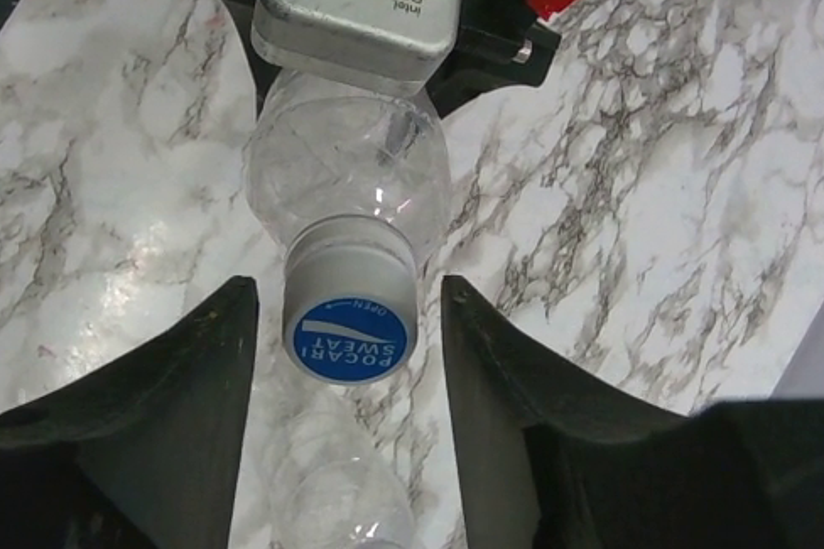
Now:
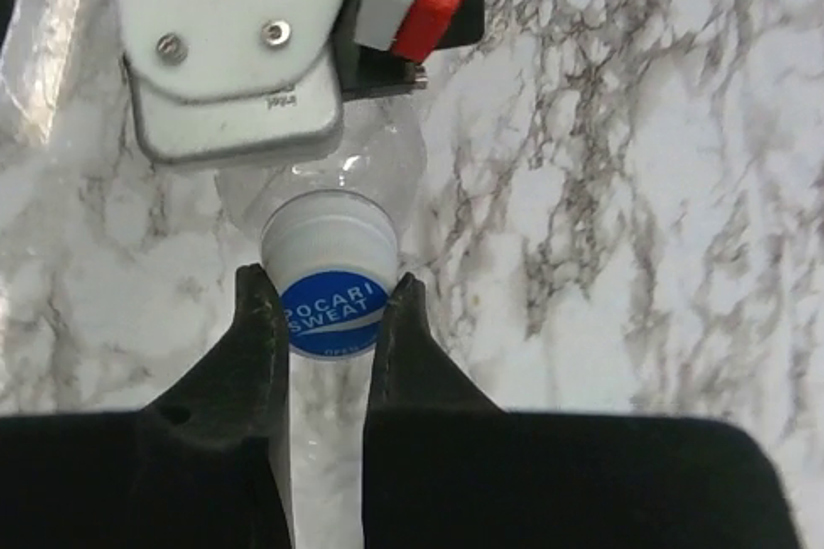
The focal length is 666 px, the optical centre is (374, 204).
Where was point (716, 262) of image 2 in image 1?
[660, 318]
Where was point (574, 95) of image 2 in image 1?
[601, 131]
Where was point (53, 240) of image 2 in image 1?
[82, 106]
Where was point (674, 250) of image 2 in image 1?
[631, 297]
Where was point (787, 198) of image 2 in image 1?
[734, 281]
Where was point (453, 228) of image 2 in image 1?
[457, 218]
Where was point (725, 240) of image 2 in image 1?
[674, 301]
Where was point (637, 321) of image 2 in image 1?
[579, 349]
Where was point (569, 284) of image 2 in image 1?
[536, 299]
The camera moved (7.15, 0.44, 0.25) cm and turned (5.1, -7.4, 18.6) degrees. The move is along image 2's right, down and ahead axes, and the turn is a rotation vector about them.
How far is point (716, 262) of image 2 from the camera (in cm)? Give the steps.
Same point in image 1: (660, 318)
Lens distortion: small
Without the rotation = (660, 318) rotated by (-5.1, 7.4, -18.6) degrees = (806, 268)
Disparity in x = 806 - 716 = 90 px
Pixels from centre = 806 - 374 = 432 px
Depth = (focal length * move right - pixels from centre * move ahead) / disparity = (666 * 7.15 - 432 * 0.25) / 90 = (4761.9 - 108) / 90 = 4653.9 / 90 = 51.7 cm
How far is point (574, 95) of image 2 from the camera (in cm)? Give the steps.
Same point in image 1: (601, 131)
Lens distortion: small
Without the rotation = (601, 131) rotated by (-5.1, 7.4, -18.6) degrees = (670, 102)
Disparity in x = 670 - 574 = 96 px
Pixels from centre = 670 - 374 = 296 px
Depth = (focal length * move right - pixels from centre * move ahead) / disparity = (666 * 7.15 - 296 * 0.25) / 96 = (4761.9 - 74) / 96 = 4687.9 / 96 = 48.8 cm
